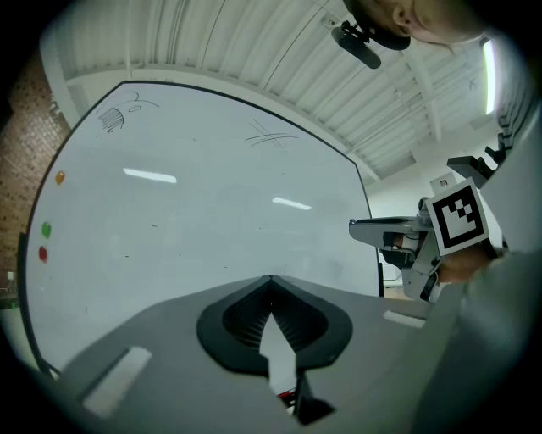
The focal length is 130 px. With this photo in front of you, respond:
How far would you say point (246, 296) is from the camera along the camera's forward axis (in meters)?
0.075

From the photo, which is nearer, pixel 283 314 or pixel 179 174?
pixel 283 314

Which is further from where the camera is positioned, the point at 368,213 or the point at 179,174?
the point at 368,213

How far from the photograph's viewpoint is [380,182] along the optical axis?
108.76 inches

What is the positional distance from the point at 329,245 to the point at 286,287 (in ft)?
1.022

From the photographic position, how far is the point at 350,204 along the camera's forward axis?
1.588 feet

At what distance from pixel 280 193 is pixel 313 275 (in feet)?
0.739

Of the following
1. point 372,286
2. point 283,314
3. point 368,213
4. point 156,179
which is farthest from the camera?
point 368,213

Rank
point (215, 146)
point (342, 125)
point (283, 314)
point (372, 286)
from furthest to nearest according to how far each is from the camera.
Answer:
point (342, 125)
point (372, 286)
point (215, 146)
point (283, 314)

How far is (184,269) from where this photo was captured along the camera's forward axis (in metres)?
0.179

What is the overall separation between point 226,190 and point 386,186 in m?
3.946

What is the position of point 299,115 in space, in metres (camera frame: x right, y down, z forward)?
(0.371, -1.342, 1.431)

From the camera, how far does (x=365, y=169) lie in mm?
2469

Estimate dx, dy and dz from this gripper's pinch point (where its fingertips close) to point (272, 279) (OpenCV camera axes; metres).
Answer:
(-0.007, -0.001, -0.011)

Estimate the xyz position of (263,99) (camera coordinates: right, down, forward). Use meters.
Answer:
(-0.093, -1.397, 1.217)

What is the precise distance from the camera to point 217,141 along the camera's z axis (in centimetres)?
27.5

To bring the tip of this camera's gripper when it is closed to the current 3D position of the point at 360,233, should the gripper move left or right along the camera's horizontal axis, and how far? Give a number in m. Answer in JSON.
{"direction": "right", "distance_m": 0.135}

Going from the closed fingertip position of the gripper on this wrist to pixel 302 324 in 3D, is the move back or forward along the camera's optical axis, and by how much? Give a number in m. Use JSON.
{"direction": "back", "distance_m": 0.044}

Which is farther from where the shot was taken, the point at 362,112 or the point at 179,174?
the point at 362,112

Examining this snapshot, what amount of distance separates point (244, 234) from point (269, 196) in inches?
4.39

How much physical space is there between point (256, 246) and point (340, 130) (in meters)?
2.463

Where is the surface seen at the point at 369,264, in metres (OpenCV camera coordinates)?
(0.419, 0.205, 0.449)

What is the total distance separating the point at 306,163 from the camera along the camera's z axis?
1.364ft

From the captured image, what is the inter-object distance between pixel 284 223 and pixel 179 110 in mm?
422

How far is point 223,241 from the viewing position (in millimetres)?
225

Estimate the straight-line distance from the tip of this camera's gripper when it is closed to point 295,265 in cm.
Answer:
18.8

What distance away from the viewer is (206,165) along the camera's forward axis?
247 mm
